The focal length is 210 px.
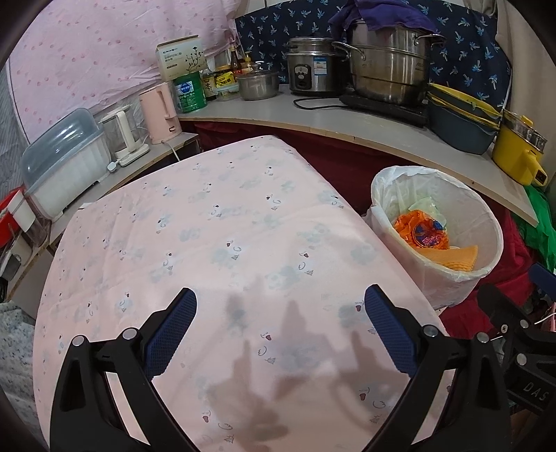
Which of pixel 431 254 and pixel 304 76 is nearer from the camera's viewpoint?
pixel 431 254

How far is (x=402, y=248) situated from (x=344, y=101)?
0.532m

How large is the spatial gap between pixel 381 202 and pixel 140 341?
33.3 centimetres

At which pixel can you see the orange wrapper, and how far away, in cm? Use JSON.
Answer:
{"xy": [424, 235], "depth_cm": 31.6}

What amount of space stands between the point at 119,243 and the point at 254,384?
32.8 cm

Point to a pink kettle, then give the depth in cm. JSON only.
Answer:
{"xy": [160, 111], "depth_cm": 66.3}

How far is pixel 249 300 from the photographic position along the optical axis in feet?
0.722

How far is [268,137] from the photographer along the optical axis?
0.523 meters

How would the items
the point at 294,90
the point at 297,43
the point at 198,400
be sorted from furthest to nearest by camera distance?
the point at 294,90, the point at 297,43, the point at 198,400

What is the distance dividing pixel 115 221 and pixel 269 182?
0.340 m

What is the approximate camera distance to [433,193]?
1.161 ft

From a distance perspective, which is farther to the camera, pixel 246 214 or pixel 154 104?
pixel 154 104

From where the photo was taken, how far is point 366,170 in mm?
543

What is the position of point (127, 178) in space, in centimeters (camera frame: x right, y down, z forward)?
(-50.8, -15.8, 57.2)

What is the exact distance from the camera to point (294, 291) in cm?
22.2

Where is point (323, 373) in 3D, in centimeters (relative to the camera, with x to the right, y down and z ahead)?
(4.0, 13.3, 15.5)

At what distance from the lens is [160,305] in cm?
22.1

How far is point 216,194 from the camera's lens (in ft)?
1.207

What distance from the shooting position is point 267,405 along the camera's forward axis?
139 millimetres
